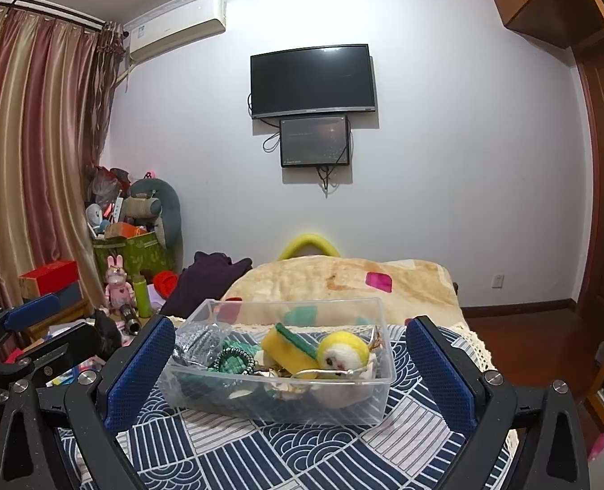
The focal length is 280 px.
Input: What depth does the camera see the beige blanket seen at (341,286) at?
Output: ~0.81 m
